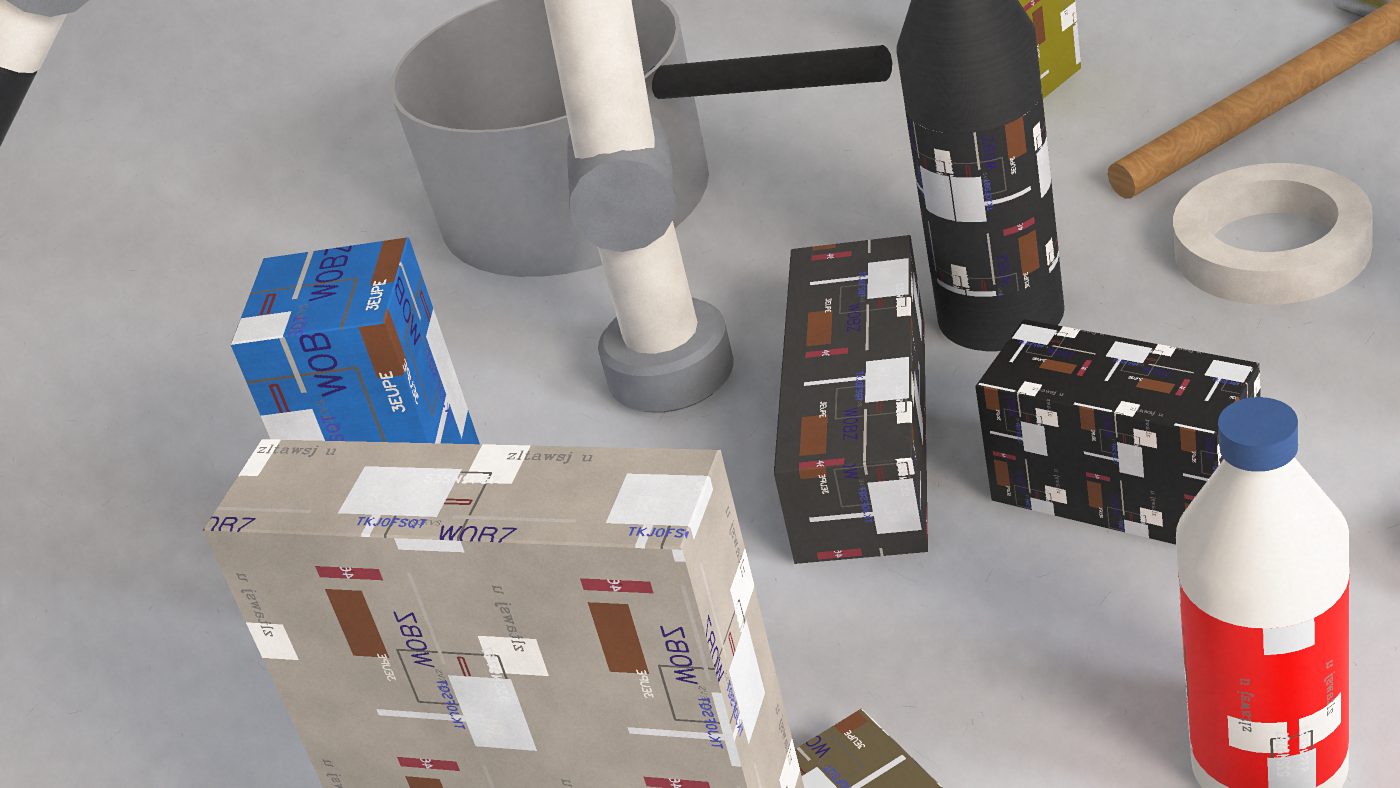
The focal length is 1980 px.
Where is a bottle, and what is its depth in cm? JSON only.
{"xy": [1264, 612], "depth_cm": 78.9}
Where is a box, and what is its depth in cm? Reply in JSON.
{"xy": [1105, 425], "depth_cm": 98.3}
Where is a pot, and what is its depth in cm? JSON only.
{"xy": [525, 168], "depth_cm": 126.9}
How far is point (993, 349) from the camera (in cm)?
116.3
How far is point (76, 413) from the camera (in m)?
1.305
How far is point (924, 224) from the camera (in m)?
1.145
